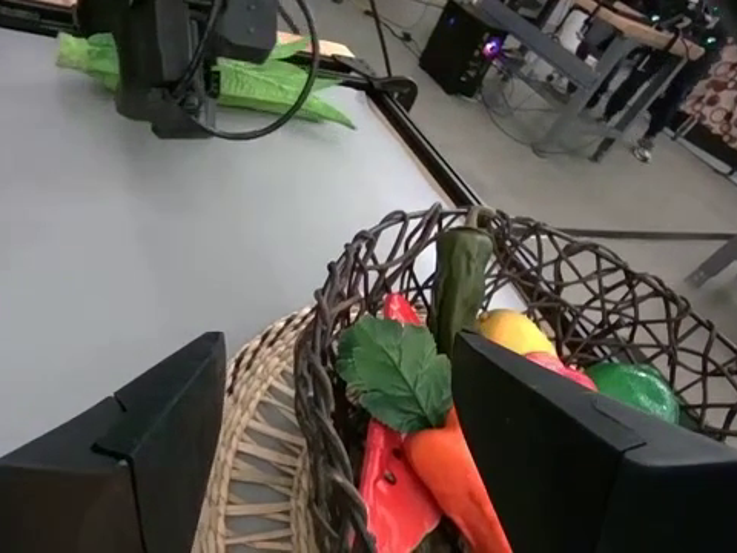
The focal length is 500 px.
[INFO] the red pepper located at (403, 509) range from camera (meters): 0.22
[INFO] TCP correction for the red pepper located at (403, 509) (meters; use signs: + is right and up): [+0.03, -0.12]
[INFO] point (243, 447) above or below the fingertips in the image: below
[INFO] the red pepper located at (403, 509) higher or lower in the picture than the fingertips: lower
